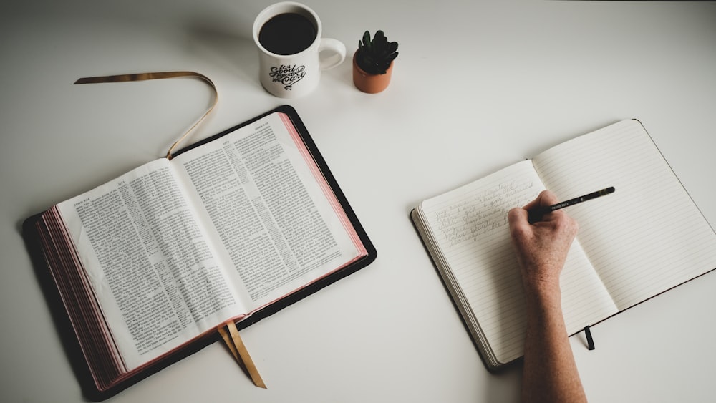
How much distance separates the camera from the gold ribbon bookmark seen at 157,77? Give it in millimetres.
641
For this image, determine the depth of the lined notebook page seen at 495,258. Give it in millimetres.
590
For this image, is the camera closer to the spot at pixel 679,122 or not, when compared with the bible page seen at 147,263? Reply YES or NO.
NO.
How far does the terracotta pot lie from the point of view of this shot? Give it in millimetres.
631
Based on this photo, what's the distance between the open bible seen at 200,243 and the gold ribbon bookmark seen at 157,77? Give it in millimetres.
238
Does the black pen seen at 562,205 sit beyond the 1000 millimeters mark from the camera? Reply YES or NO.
NO.
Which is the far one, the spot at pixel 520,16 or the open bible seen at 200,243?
spot at pixel 520,16
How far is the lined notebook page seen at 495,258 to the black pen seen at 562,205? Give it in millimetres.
96
